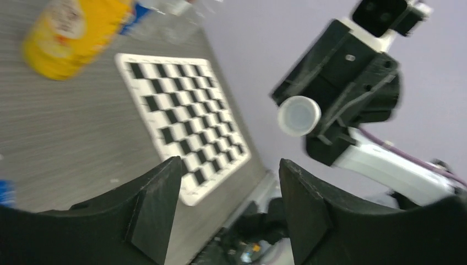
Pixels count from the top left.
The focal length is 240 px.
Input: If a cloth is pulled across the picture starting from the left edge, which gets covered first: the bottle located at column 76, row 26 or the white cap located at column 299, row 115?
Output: the bottle
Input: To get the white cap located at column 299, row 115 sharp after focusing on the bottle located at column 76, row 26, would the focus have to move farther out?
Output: no
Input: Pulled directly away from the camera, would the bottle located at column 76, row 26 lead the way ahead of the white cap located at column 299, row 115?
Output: yes
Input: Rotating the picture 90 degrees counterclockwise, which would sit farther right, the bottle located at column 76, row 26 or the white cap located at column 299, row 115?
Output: the white cap
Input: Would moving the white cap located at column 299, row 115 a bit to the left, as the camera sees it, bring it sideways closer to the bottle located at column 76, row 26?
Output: yes
